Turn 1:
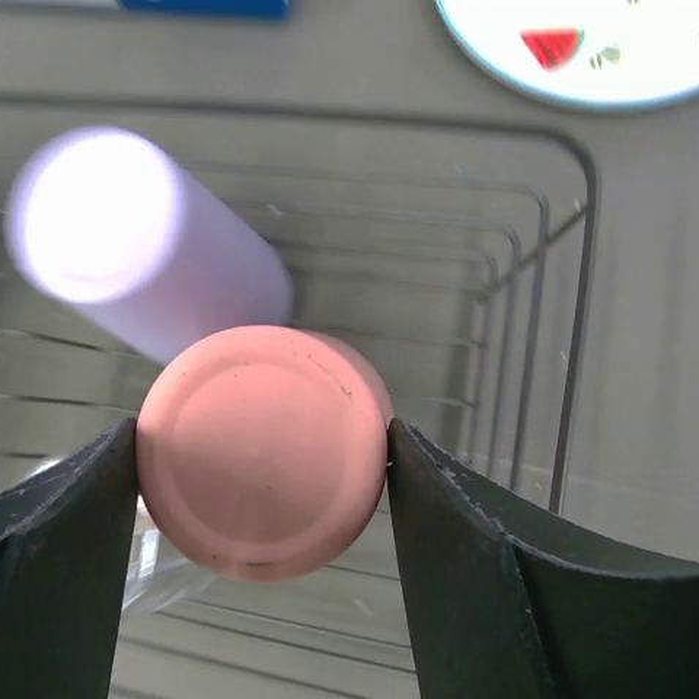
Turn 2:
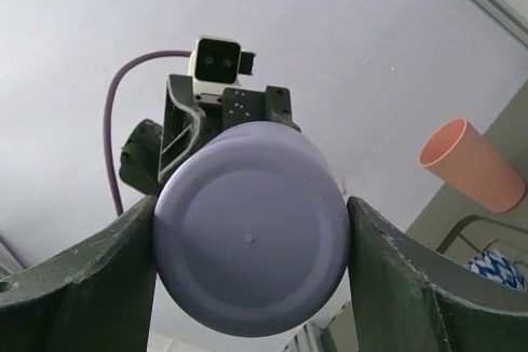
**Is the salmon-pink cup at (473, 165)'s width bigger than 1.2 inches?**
yes

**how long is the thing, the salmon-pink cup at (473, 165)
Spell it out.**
six inches

